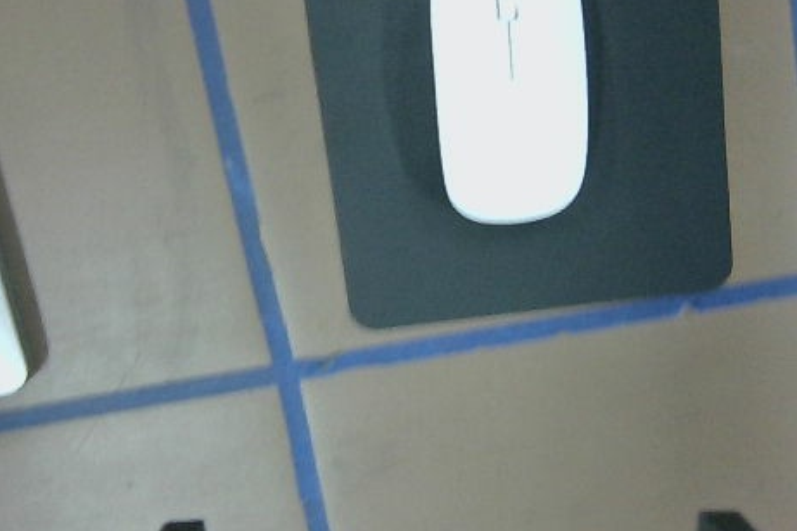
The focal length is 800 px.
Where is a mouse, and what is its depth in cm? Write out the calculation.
Location: (509, 49)
Edge pixels: (435, 81), (585, 71)
Size in pixels = sqrt((585 - 435)^2 + (81 - 71)^2) = 150 px
True size: about 5.7 cm
Distance from the camera = focal length * true size / size in pixels = 800 * 5.7 / 150 = 30.4 cm
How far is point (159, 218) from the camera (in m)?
0.341
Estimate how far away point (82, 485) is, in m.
0.366
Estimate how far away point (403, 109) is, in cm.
33.2
